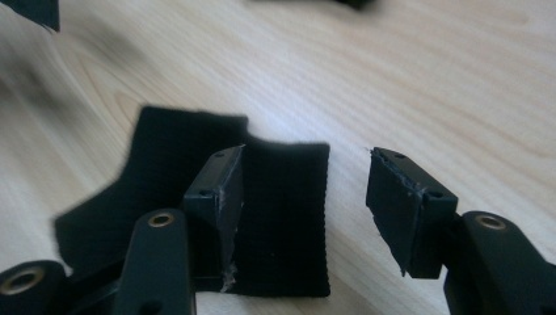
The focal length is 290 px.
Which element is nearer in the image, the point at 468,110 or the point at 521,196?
the point at 521,196

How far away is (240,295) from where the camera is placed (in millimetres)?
106

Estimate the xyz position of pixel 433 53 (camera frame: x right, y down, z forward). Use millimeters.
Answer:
(100, -67, 182)

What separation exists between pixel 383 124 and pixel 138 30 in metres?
0.18

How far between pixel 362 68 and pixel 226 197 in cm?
13.8

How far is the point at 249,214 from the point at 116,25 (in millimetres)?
183

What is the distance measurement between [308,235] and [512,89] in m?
0.15

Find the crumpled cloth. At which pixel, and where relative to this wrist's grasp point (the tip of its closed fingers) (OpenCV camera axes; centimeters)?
(276,217), offset (-0.9, 1.9, 0.8)

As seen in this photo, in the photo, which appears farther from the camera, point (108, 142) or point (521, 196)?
point (108, 142)

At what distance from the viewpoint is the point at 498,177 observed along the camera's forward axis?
0.14 meters

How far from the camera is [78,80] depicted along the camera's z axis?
0.609 feet

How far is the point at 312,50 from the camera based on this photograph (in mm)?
188

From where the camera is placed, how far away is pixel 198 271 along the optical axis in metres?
0.07

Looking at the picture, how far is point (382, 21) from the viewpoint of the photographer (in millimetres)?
197

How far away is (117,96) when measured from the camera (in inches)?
7.01

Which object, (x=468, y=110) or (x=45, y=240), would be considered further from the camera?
(x=468, y=110)

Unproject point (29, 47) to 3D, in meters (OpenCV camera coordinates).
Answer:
(-0.177, -0.078, 0.202)

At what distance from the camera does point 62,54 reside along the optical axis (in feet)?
0.65
